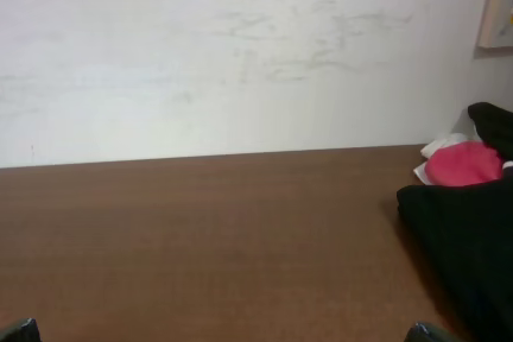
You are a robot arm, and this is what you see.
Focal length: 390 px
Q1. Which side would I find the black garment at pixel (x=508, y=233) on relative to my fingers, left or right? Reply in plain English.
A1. Right!

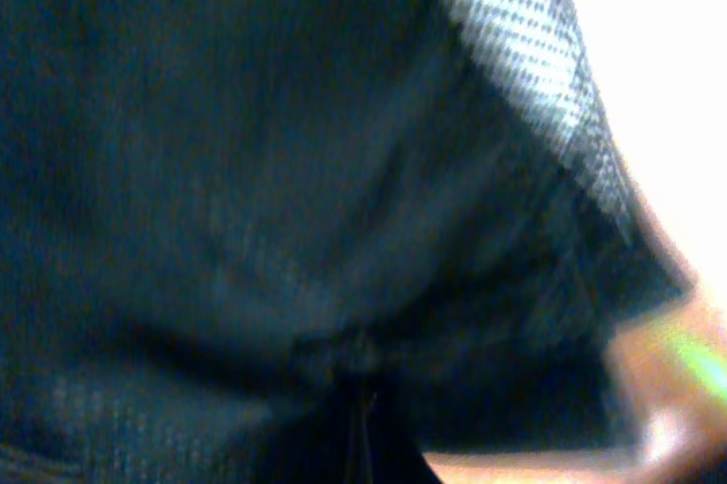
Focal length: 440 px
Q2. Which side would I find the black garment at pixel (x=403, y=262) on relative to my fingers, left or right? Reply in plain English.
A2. Right!

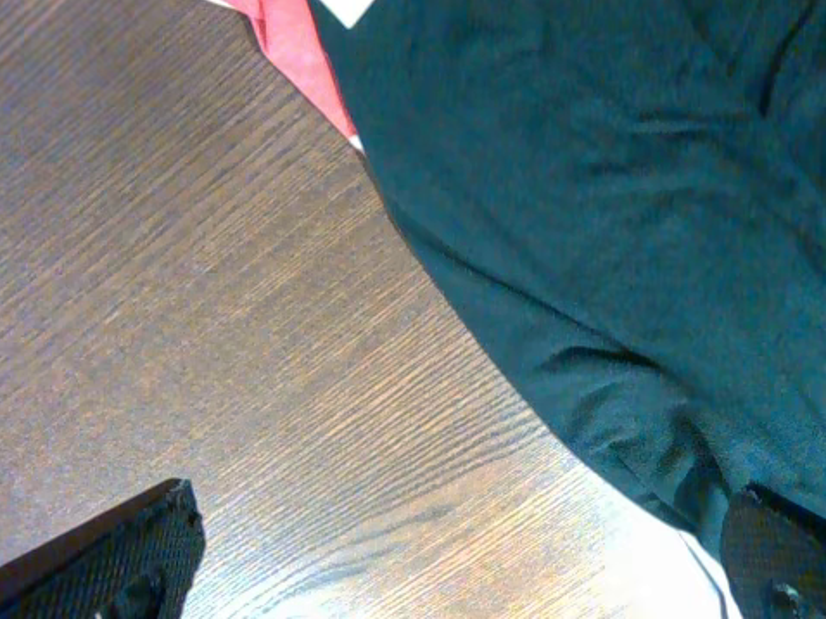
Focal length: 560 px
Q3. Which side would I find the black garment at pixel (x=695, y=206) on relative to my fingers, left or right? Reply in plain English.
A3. Right!

